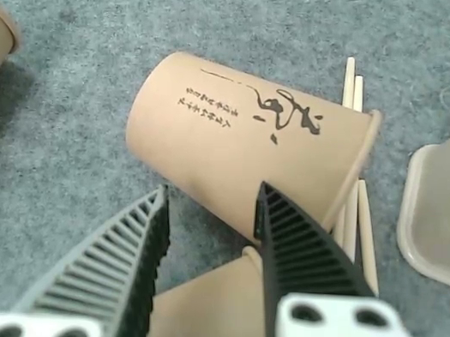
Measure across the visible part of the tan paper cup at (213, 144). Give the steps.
Real span ≈ 8.8 cm
Endpoints: (129, 119), (350, 186)
Apparent span = √((350 - 129)² + (186 - 119)²) = 231 px
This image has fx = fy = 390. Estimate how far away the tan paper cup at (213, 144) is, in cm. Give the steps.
Distance from the camera = focal length × real span / apparent span = 390 × 8.8 / 231 = 14.9 cm
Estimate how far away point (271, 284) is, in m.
0.09
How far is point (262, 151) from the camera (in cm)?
13.7
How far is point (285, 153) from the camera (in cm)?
13.4
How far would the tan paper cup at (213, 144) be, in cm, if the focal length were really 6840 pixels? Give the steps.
Distance from the camera = focal length × real span / apparent span = 6840 × 8.8 / 231 = 260.6 cm
